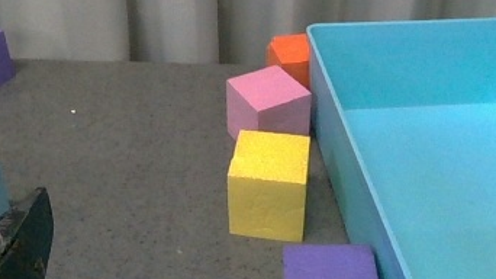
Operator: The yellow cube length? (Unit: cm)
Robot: 8.2 centimeters
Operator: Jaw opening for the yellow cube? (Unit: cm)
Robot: 5.8 centimeters
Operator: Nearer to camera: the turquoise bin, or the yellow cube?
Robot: the yellow cube
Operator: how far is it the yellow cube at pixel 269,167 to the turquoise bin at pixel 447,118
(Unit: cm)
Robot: 25.4 centimeters
